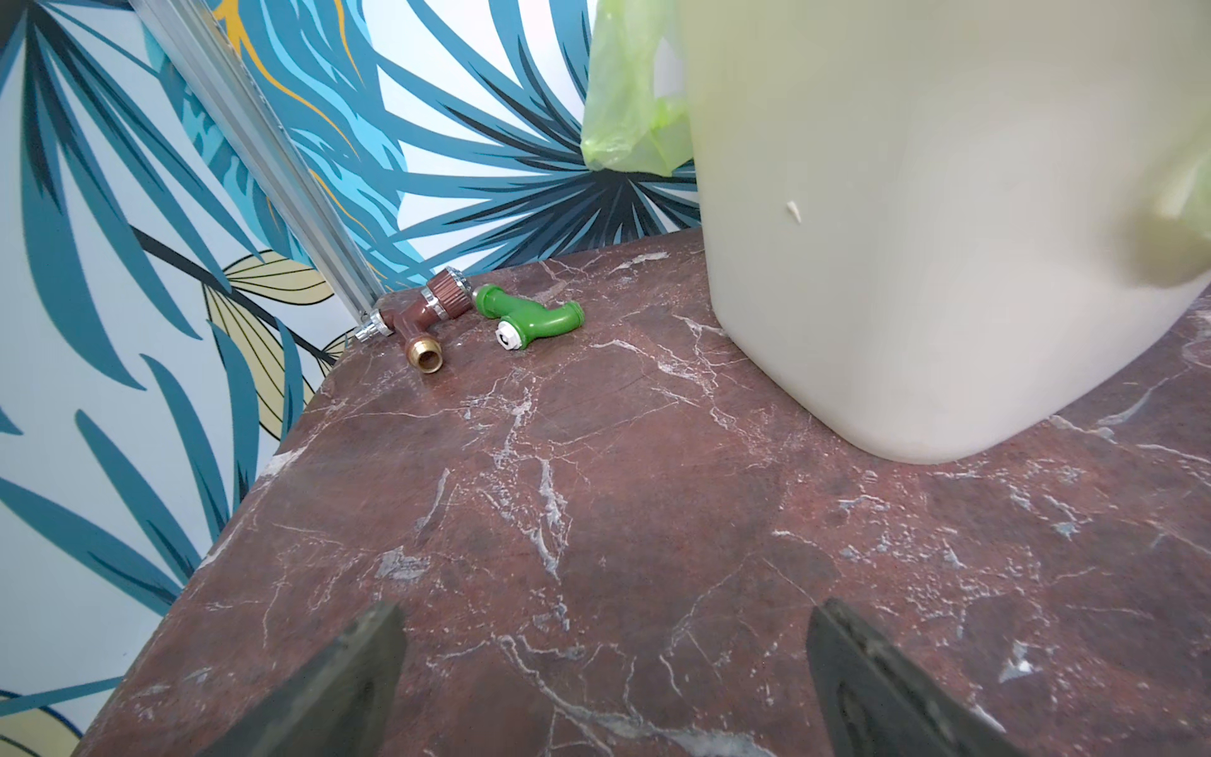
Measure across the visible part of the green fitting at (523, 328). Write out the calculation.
Real size ≈ 3.8 cm
Edges: (520, 348), (530, 300)
Size in pixels = √((530 - 520)² + (348 - 300)²) = 49 px
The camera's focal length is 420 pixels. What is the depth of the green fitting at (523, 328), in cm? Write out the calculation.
Depth = focal length × real size / size in pixels = 420 × 3.8 / 49 = 32.6 cm
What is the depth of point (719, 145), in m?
0.196
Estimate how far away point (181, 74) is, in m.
0.344
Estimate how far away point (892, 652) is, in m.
0.076
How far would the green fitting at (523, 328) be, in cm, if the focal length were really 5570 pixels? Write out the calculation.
Depth = focal length × real size / size in pixels = 5570 × 3.8 / 49 = 432.0 cm
